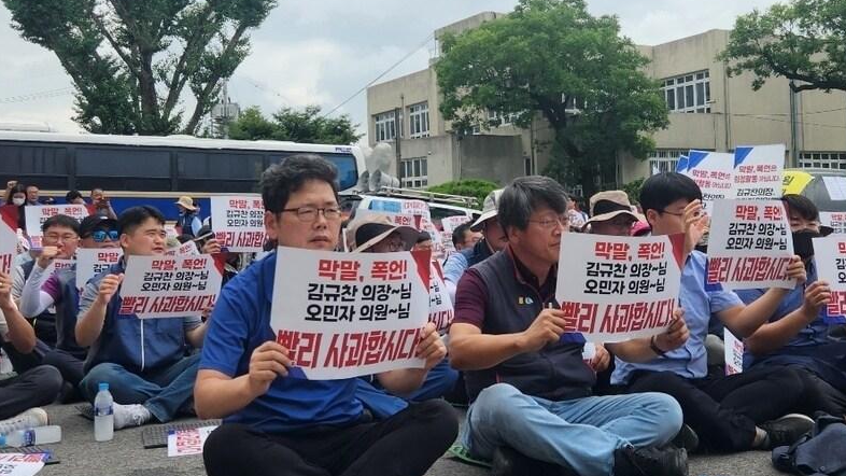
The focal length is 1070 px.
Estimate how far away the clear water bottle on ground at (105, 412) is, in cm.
608.2
